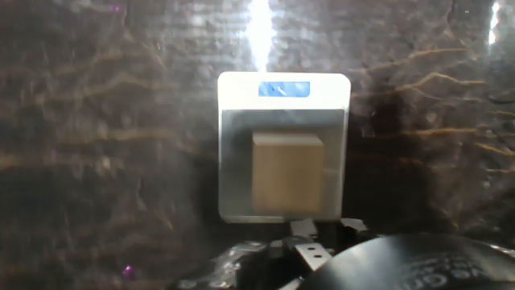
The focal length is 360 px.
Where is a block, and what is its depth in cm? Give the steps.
Position in the image: (288, 153)
Opposite edges: (252, 172), (323, 174)
Span in the image = √((323 − 252)² + (174 − 172)²) = 71 px
Real span ≈ 4.9 cm
Depth = focal length × real span ÷ span in the image = 360 × 4.9 ÷ 71 = 24.8 cm
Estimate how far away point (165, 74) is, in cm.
29.9
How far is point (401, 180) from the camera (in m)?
0.322
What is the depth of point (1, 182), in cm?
31.7
